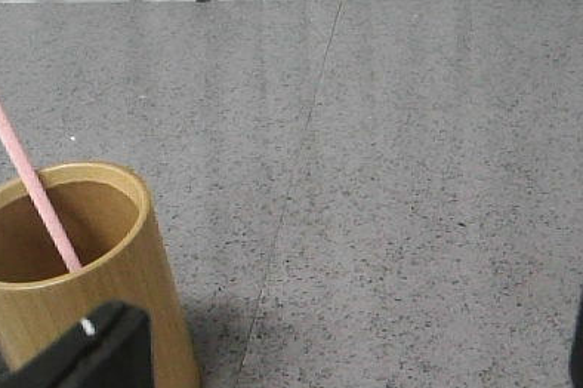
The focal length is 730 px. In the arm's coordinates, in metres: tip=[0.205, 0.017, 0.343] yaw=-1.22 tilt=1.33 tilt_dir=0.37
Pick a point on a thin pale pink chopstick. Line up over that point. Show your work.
Thin pale pink chopstick: pixel (11, 138)
Going straight down, the gripper lands: below the image
Offset right in the image ≈ -0.160 m
Offset up in the image ≈ 0.194 m
Image right, in the arm's axes = (cos(yaw), sin(yaw)) = (cos(-1.22), sin(-1.22)) = (0.344, -0.939)
Image up, in the arm's axes = (-sin(yaw), cos(yaw)) = (0.939, 0.344)
Move = offset right * image right + offset up * image up = -0.160 * (0.344, -0.939) + 0.194 * (0.939, 0.344) = (0.127, 0.217) m
New position = tip + move = (0.205, 0.017) + (0.127, 0.217) = (0.332, 0.234) m
Length of the move = sqrt(0.127^2 + 0.217^2) = 0.251 m
Lined up to begin with (within 0.02 m)? 0.251 >= 0.02, so no
